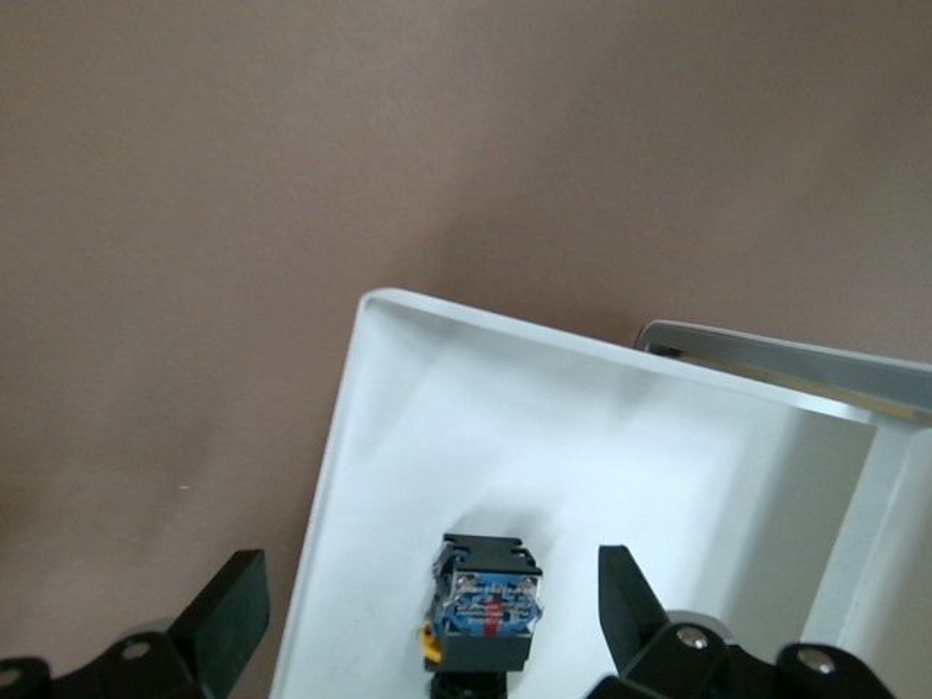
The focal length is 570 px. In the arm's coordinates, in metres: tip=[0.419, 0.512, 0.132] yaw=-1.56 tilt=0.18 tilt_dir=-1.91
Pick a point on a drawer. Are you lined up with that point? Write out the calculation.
Drawer: pixel (393, 423)
Spot straight below the gripper: (415, 479)
Error right in the picture ≈ -0.008 m
Error up in the picture ≈ 0.023 m
Picture right, in the arm's axes = (cos(yaw), sin(yaw)) = (cos(-1.56), sin(-1.56)) = (0.011, -1.000)
Picture up, in the arm's axes = (-sin(yaw), cos(yaw)) = (1.000, 0.011)
Move = error right · picture right + error up · picture up = -0.008 · (0.011, -1.000) + 0.023 · (1.000, 0.011) = (0.023, 0.008) m
Goal = tip + move = (0.419, 0.512) + (0.023, 0.008) = (0.442, 0.520) m
Length of the move = √(0.023² + 0.008²) = 0.024 m
Lined up (within 0.02 m)? 0.024 ≥ 0.02, so no
